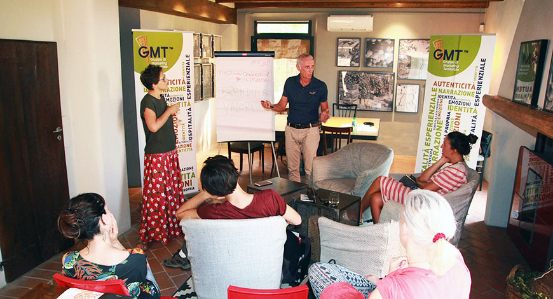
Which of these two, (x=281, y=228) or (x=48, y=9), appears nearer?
(x=281, y=228)

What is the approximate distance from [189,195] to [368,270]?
3567mm

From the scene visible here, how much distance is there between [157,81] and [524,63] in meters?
3.47

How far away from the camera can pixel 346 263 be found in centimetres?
274

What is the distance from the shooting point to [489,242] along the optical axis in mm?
4582

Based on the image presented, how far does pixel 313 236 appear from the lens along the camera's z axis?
3.37 metres

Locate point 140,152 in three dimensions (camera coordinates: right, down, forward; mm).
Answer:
(-1680, 35, 5227)

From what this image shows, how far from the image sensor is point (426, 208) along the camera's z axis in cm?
185

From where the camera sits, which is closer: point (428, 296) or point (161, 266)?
point (428, 296)

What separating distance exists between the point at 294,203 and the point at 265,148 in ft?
16.2

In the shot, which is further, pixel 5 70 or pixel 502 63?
pixel 502 63

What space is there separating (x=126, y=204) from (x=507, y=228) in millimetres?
4227

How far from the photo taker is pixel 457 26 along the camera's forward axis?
820 cm

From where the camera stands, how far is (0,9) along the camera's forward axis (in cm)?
337

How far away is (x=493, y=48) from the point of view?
486cm

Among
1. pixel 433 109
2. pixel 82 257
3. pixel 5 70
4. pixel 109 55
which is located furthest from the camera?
pixel 433 109

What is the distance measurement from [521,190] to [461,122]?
121cm

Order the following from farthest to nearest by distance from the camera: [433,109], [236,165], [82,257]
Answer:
[236,165], [433,109], [82,257]

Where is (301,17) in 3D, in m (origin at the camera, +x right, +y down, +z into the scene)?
(0.53, -2.77, 8.92)

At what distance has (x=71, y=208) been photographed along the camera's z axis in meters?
2.23

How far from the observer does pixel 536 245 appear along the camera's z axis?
3742mm

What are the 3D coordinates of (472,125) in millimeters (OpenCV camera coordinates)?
(2368, -288, 5121)

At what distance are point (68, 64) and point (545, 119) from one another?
4088mm
